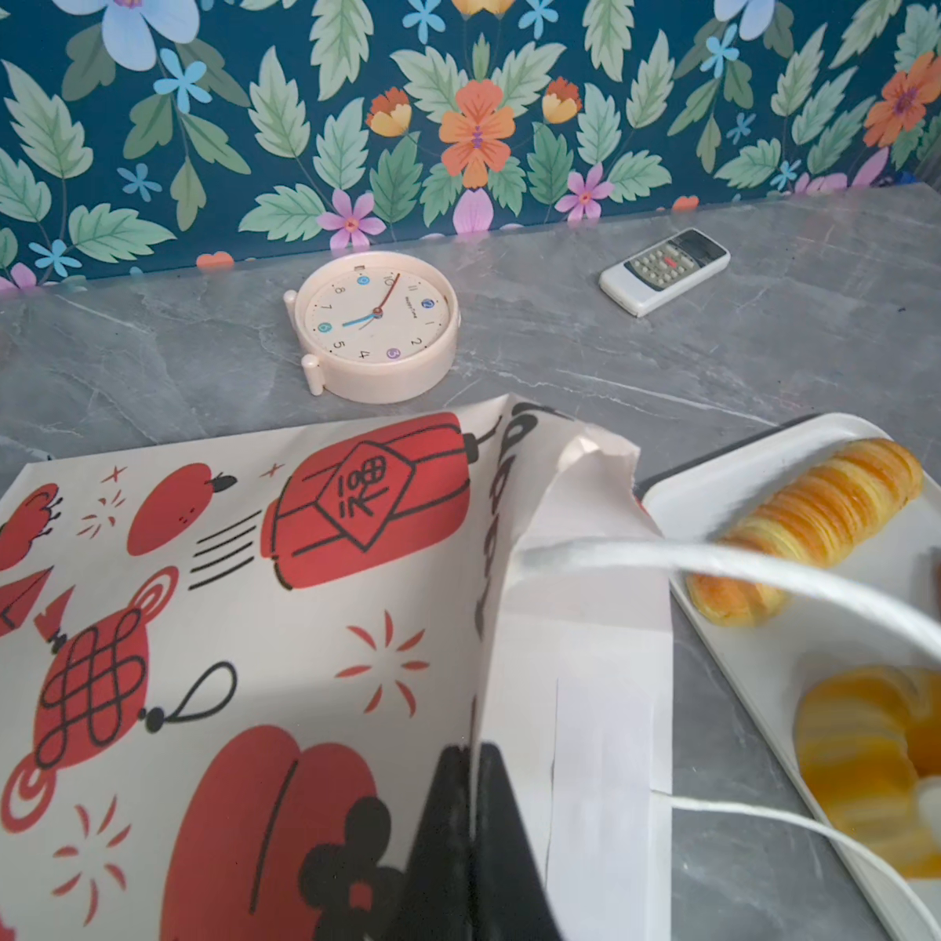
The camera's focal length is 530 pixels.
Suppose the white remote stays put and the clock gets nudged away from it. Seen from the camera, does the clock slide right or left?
left
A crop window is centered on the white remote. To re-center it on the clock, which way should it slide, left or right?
left
